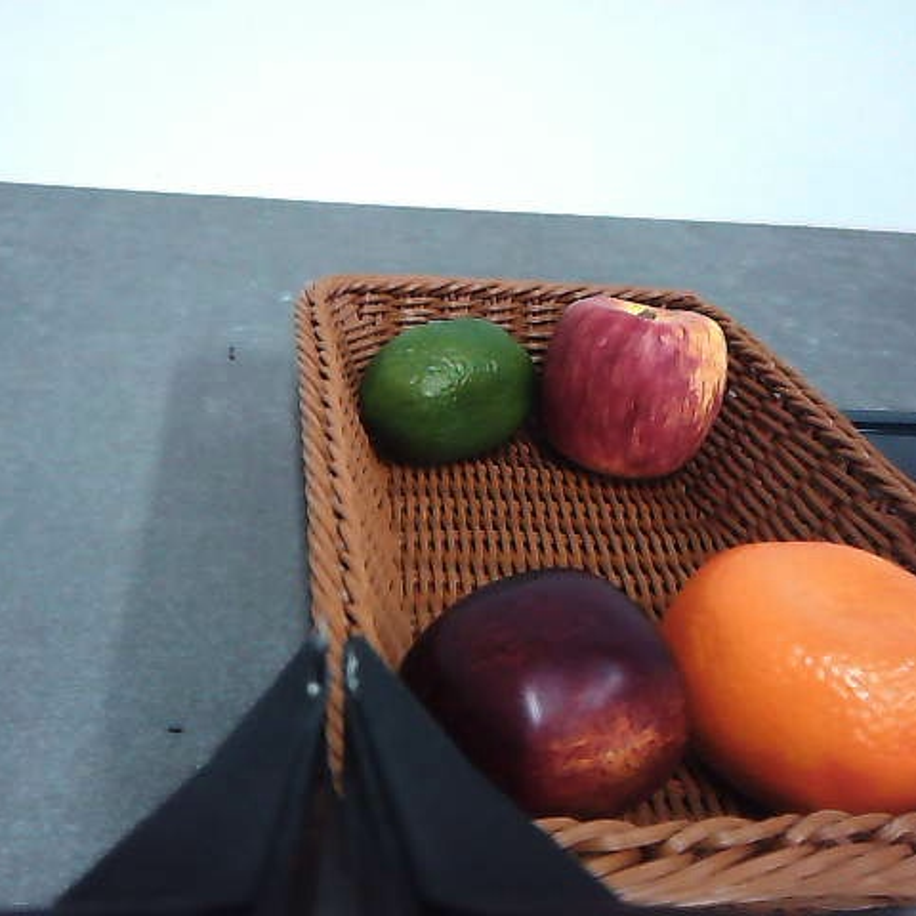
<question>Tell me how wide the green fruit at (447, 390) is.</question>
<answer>Something like 7.2 cm.</answer>
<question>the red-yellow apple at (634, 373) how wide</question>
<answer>Looks like 6.8 cm.</answer>
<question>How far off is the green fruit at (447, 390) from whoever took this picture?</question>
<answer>Around 33.4 cm.</answer>
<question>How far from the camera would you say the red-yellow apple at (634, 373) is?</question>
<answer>Its depth is about 32.8 cm.</answer>
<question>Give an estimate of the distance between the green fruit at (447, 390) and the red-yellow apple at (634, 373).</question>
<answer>Approximately 7.0 cm.</answer>
